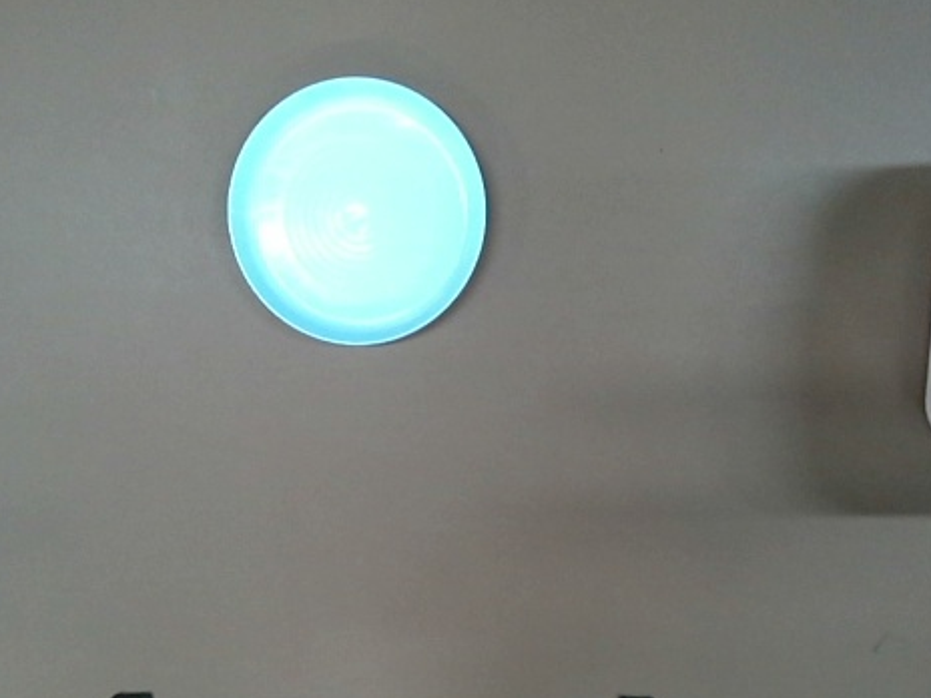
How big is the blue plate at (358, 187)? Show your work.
True size ≈ 18.4 cm
Edge pixels: (357, 79), (357, 343)
Apparent size = 343 - 79 = 264 px
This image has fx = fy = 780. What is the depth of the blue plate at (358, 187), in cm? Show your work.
Depth = focal length · true size / apparent size = 780 · 18.4 / 264 = 54.4 cm
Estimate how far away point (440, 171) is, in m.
0.553
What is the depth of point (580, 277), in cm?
57.2
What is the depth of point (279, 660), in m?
0.637
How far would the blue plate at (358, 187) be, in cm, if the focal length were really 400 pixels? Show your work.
Depth = focal length · true size / apparent size = 400 · 18.4 / 264 = 27.9 cm
